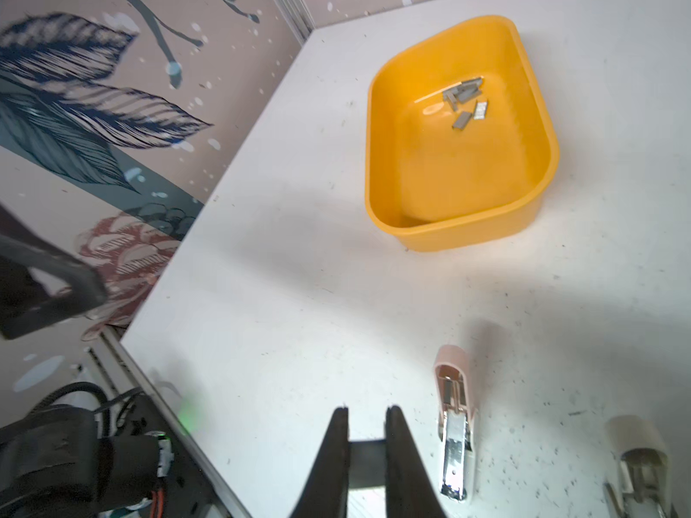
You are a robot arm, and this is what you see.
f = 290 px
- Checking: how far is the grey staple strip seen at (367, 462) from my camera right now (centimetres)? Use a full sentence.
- In camera coordinates, the grey staple strip seen at (367, 462) has a depth of 8.8 cm.
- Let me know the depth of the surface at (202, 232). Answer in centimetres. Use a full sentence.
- The surface at (202, 232) lies at roughly 54.0 cm from the camera.
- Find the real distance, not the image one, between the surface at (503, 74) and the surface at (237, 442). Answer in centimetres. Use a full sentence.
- From the surface at (503, 74) to the surface at (237, 442) it is 49.3 cm.
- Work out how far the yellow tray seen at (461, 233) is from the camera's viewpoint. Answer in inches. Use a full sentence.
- Along the camera's viewing axis, the yellow tray seen at (461, 233) is 9.7 in out.
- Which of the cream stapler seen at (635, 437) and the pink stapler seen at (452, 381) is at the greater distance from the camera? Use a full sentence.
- In this photo, of the cream stapler seen at (635, 437) and the pink stapler seen at (452, 381), the more distant one is the pink stapler.
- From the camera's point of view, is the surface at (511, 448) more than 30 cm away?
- no
